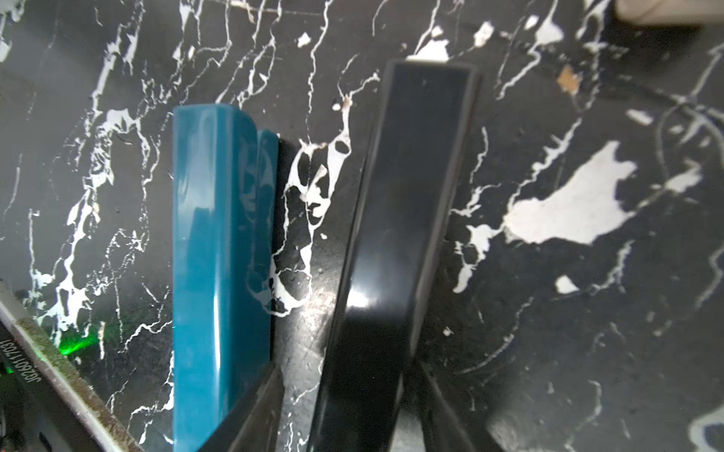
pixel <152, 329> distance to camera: 14.2 centimetres
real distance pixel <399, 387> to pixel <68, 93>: 24.7 centimetres
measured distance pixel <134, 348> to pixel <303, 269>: 11.8 centimetres
